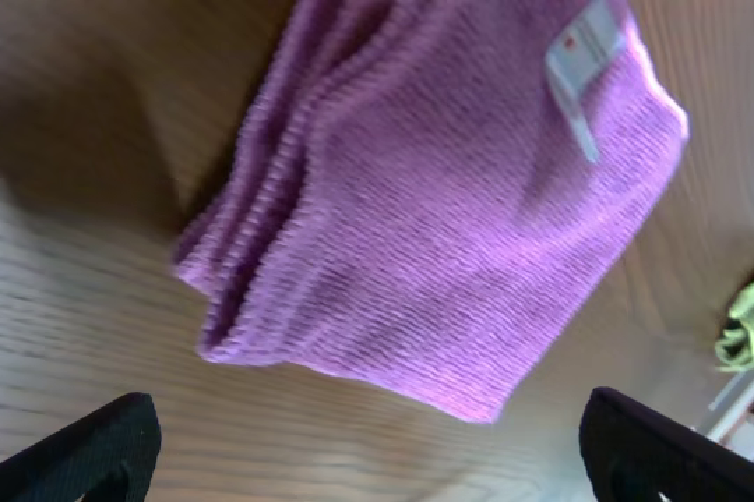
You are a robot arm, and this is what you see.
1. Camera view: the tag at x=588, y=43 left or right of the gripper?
right
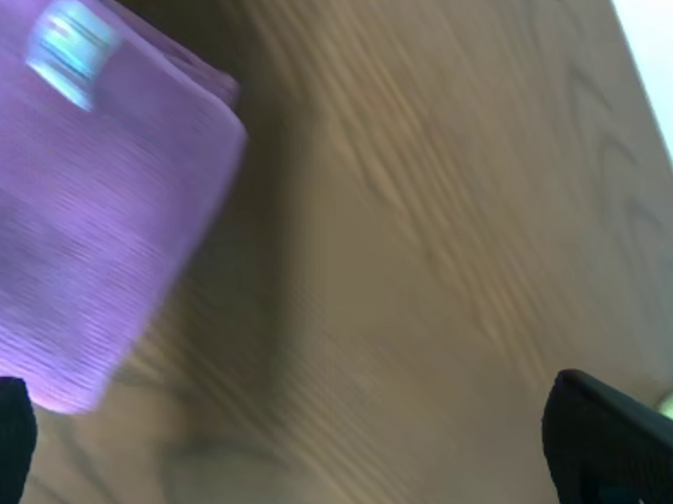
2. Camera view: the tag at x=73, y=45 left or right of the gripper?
left
